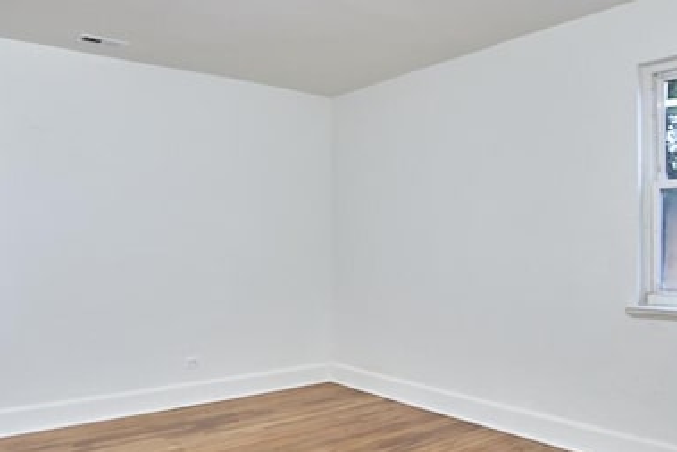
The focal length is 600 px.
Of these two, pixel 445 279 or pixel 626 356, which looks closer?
pixel 626 356

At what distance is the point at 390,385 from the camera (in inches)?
190

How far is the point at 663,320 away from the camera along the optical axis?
3330mm

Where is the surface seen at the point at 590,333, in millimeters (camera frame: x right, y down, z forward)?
(1454, 619, 3643)

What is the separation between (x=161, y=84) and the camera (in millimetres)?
4443

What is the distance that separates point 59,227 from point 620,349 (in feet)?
11.6

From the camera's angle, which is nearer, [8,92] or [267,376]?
[8,92]

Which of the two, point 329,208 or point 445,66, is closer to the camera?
point 445,66

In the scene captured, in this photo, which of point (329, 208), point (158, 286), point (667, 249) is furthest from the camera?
point (329, 208)

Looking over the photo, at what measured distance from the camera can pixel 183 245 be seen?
4.56 meters

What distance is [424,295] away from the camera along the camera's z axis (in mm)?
4651

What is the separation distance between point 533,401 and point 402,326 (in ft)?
3.91

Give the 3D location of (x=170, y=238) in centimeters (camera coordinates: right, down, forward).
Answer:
(-128, 9, 450)

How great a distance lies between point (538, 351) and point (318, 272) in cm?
210

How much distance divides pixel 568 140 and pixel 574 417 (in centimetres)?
165

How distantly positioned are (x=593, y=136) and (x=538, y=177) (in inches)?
16.6

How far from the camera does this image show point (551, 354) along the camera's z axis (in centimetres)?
382

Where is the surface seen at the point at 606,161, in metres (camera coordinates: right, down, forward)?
(1.53, -0.37, 3.58)

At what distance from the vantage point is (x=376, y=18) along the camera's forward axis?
3.55 m

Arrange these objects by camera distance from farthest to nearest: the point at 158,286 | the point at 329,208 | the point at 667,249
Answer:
1. the point at 329,208
2. the point at 158,286
3. the point at 667,249

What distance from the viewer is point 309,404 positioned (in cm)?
461

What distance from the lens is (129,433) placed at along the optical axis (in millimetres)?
3828

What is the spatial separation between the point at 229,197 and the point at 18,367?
194 centimetres
